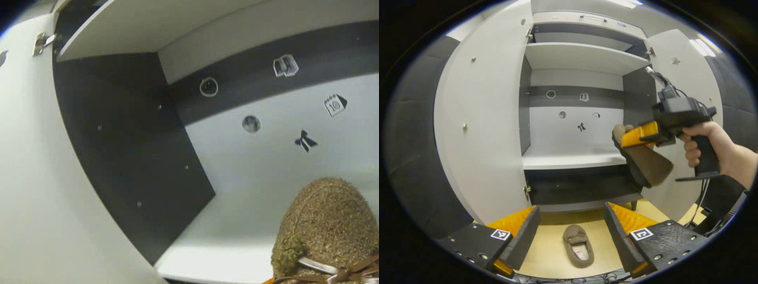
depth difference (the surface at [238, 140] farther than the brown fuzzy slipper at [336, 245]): 39.6 cm
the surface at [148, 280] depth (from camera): 31.4 cm
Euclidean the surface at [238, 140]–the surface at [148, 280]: 36.1 cm
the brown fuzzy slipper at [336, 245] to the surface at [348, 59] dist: 38.0 cm
